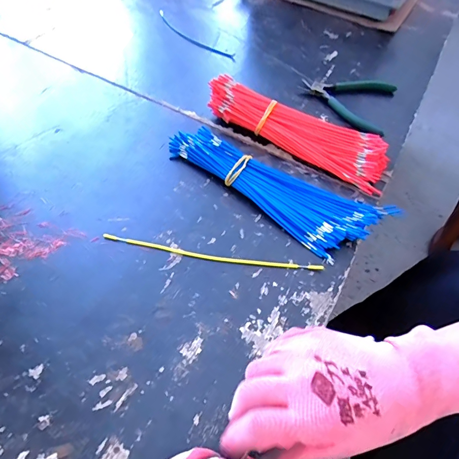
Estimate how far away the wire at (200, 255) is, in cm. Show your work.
Edge pixels: (105, 239), (320, 270)
Real size ≈ 22.6 cm
Size in the image = √((320 - 105)² + (270 - 239)²) = 217 px
Focal length ≈ 380 px
Depth = focal length · real size / size in the image = 380 · 22.6 / 217 = 39.6 cm
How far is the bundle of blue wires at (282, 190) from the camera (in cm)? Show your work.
Edge pixels: (169, 151), (369, 234)
Real size ≈ 25.7 cm
Size in the image = √((369 - 169)² + (234 - 151)²) = 217 px
Depth = focal length · real size / size in the image = 380 · 25.7 / 217 = 45.0 cm
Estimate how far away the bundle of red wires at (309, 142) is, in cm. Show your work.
Edge pixels: (209, 82), (384, 170)
Real size ≈ 25.8 cm
Size in the image = √((384 - 209)² + (170 - 82)²) = 196 px
Depth = focal length · real size / size in the image = 380 · 25.8 / 196 = 50.0 cm
